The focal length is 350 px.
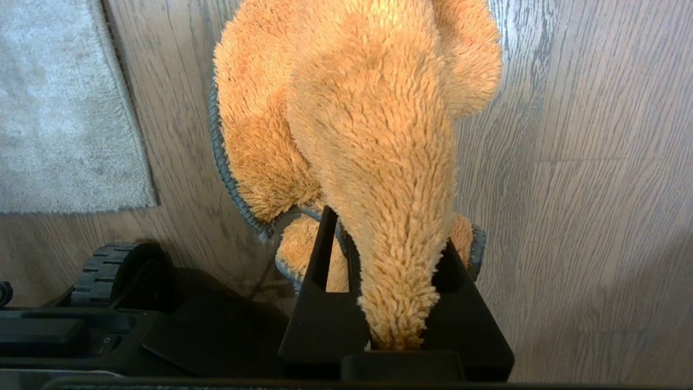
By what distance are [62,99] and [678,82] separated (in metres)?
0.775

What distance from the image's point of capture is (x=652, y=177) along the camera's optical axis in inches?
18.48

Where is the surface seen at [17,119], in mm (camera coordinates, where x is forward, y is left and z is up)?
(451, 428, 98)

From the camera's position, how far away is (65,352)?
34.3 cm

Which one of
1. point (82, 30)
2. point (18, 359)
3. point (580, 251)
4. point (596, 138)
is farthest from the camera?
point (580, 251)

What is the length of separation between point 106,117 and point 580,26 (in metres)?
0.593

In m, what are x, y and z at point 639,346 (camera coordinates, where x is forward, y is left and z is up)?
(0.600, -0.534, -0.275)

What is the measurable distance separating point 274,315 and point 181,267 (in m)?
0.170

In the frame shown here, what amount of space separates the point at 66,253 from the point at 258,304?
1.038 ft

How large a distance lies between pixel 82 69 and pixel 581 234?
0.718 m

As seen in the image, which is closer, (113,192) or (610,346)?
(113,192)

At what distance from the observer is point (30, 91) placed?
17.06 inches

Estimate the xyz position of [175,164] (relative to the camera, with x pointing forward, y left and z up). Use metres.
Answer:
(0.480, 0.234, 0.042)

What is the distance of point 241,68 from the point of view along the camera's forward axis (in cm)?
11.2

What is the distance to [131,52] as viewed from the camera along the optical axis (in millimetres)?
422

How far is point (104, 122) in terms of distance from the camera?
0.443 meters

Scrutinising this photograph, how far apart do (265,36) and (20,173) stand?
565 millimetres

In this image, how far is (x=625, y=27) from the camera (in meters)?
0.394

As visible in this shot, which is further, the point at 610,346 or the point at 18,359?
the point at 610,346

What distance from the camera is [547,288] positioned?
1.815ft

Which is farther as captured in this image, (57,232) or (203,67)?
(57,232)

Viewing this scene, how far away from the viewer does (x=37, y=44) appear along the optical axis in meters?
0.411

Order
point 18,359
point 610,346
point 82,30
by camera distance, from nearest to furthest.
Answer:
point 18,359 → point 82,30 → point 610,346
